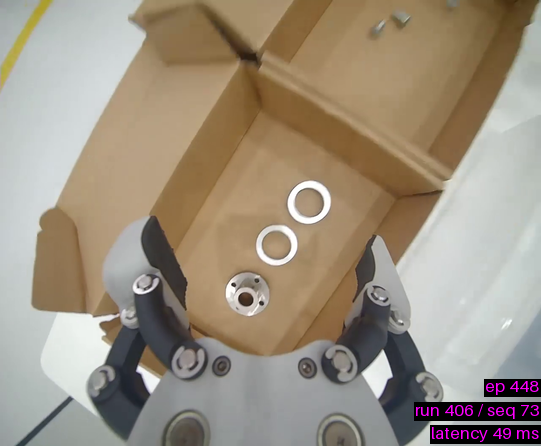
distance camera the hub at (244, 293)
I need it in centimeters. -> 25.8 cm
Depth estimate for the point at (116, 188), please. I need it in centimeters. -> 26.1 cm
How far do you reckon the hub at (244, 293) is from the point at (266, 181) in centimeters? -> 14.4 cm
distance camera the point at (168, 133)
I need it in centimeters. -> 21.8 cm
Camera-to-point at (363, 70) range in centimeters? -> 24.1 cm
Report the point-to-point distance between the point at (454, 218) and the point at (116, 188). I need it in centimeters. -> 44.2 cm
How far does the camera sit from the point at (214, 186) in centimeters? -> 25.8 cm
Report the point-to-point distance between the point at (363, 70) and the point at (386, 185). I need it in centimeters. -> 14.8 cm
